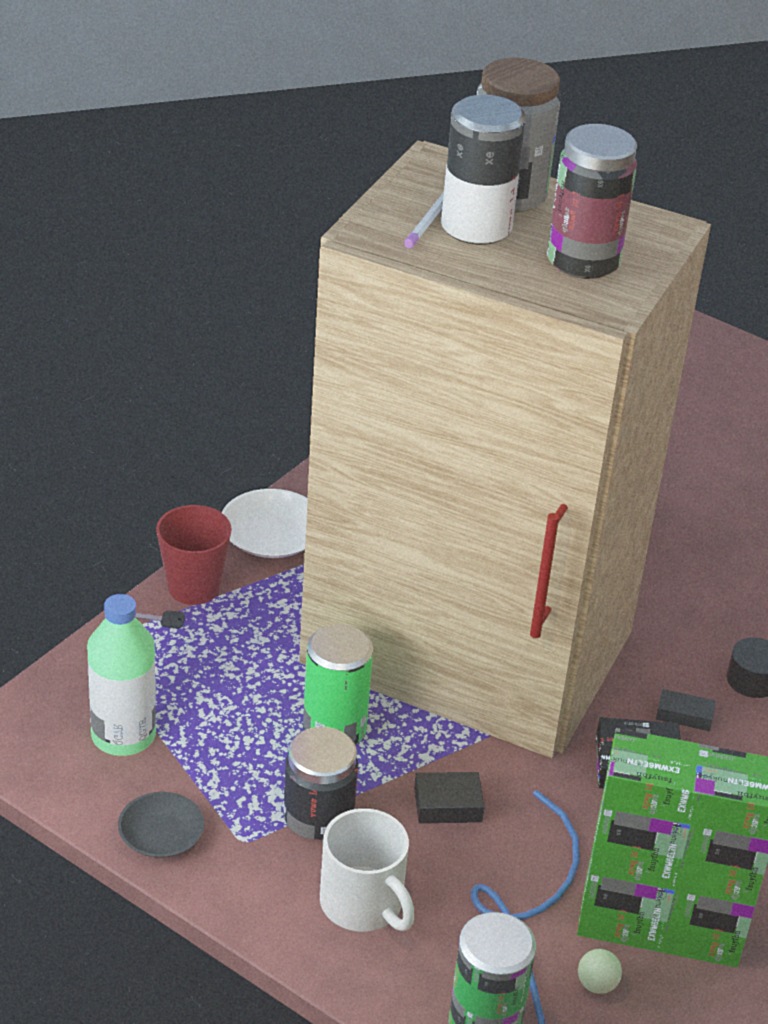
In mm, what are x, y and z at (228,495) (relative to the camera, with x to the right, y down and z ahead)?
(-271, -29, 3430)

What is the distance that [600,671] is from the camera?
6.856 ft

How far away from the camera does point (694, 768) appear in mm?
1730

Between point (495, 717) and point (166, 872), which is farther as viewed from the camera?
point (495, 717)

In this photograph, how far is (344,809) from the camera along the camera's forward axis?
74.98 inches

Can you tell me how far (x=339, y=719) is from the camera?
1987 mm

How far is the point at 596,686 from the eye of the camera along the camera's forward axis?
209.7 centimetres

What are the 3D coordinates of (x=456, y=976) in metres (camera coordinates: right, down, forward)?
(0.063, 0.405, 1.715)

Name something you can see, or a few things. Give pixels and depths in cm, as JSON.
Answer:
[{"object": "box", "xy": [677, 848], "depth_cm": 175.5}, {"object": "can", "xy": [492, 971], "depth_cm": 167.0}]

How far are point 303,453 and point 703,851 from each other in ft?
6.172

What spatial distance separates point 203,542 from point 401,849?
1.645 feet

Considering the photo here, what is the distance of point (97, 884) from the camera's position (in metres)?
2.745

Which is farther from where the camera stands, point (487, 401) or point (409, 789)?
point (409, 789)

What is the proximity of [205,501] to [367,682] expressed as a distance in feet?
4.842

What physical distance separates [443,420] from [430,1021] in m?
0.548

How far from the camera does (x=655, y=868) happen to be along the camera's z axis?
1777mm

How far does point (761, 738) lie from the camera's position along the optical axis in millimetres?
2074

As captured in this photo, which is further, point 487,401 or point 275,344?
point 275,344
